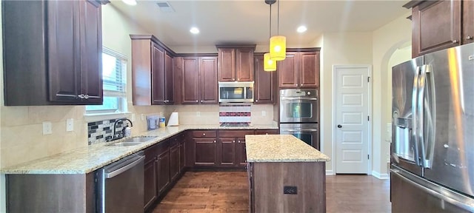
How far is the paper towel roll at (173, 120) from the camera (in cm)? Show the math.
Edge pixels: (173, 112), (173, 126)
Real size ≈ 30.3 cm
Size in pixels = 126 − 112 = 14 px
Focal length ≈ 230 px
Distance from the camera = focal length × real size ÷ size in pixels = 230 × 30.3 ÷ 14 = 497.8 cm
